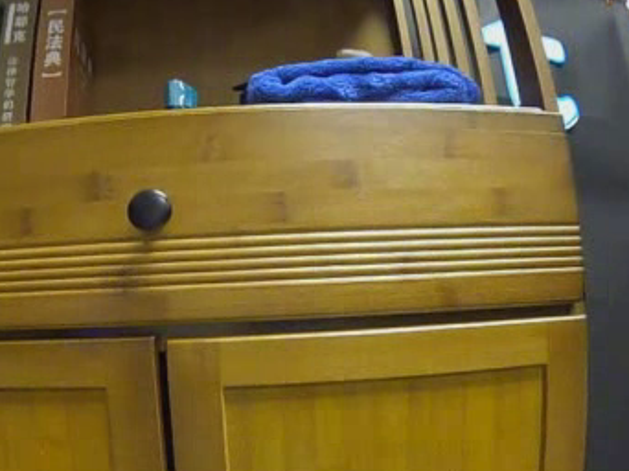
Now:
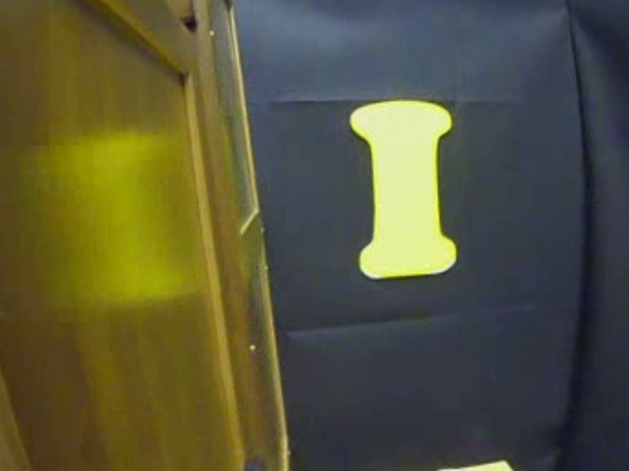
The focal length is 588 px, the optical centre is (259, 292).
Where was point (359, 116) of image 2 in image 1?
hidden
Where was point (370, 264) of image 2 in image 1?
hidden
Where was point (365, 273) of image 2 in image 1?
hidden
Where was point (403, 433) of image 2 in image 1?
out of view
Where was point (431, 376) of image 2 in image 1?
out of view
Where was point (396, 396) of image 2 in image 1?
out of view
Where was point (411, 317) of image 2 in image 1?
out of view
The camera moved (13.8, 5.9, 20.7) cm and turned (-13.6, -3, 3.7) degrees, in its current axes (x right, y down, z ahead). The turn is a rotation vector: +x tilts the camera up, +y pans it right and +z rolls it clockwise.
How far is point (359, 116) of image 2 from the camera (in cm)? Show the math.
In image 1: hidden, so can't triangulate
Estimated depth ≈ 85.0 cm
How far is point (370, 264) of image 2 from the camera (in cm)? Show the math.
In image 1: hidden, so can't triangulate
Estimated depth ≈ 89.8 cm
